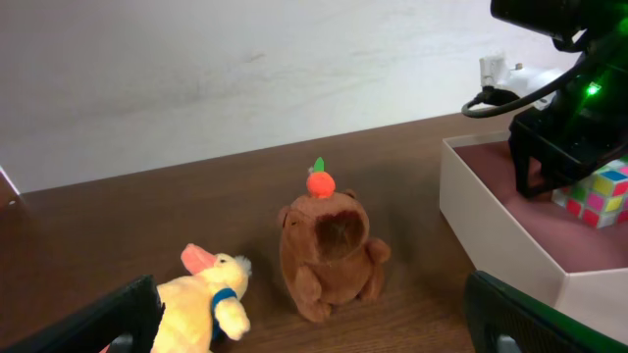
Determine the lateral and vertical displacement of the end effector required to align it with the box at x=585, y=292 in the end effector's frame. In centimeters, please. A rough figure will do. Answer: About 15cm right and 6cm down.
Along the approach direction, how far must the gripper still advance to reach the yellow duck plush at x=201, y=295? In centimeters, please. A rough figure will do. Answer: 12cm more.
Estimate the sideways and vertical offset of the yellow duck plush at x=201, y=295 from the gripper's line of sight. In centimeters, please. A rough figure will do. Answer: The move is 9cm left and 13cm down.
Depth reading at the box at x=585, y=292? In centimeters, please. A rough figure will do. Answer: 17cm, roughly.
